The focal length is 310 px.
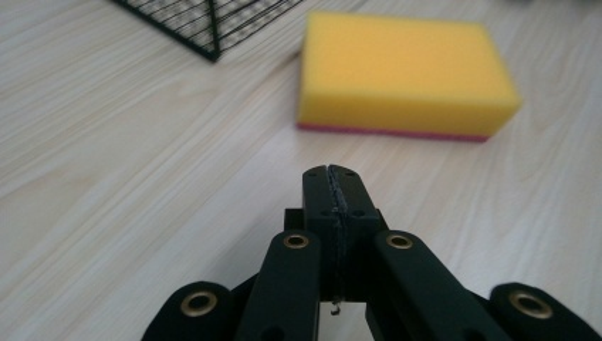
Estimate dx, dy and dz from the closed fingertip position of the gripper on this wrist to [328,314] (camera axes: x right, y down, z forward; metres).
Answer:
(0.001, 0.048, 0.005)

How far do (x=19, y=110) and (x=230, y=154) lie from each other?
0.398ft

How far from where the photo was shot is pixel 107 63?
19.2 cm

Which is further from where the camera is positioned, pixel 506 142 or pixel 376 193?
pixel 506 142

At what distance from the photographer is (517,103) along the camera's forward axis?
15.2 cm

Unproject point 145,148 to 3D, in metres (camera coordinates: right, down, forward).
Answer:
(-0.082, -0.012, 0.162)

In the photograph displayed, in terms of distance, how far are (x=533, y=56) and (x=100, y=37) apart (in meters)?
0.30

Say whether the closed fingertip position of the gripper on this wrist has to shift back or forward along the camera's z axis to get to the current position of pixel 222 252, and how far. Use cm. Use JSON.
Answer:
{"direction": "forward", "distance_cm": 2.4}

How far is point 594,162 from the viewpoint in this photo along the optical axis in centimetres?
17.7

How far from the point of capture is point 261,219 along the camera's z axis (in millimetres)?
147

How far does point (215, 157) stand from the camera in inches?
6.40

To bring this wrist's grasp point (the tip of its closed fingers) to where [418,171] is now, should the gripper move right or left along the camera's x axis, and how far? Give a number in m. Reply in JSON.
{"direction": "right", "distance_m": 0.054}

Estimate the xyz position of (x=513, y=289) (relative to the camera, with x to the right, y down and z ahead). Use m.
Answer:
(0.040, 0.022, 0.058)

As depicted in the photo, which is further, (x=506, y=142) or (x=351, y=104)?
(x=506, y=142)

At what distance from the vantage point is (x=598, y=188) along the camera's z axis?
16.8 centimetres

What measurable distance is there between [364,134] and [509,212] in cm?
8.5

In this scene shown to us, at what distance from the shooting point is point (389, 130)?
0.17 m

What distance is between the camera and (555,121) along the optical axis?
0.629 feet

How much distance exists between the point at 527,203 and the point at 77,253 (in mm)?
219

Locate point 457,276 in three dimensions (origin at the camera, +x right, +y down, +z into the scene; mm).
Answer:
(71, 48, 139)

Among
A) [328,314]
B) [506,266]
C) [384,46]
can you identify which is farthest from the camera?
[384,46]

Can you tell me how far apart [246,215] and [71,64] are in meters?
0.15

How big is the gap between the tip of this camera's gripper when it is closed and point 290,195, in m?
0.04

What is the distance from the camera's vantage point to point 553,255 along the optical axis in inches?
5.78

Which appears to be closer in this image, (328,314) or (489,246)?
(328,314)

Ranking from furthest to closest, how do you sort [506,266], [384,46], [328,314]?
[384,46], [506,266], [328,314]
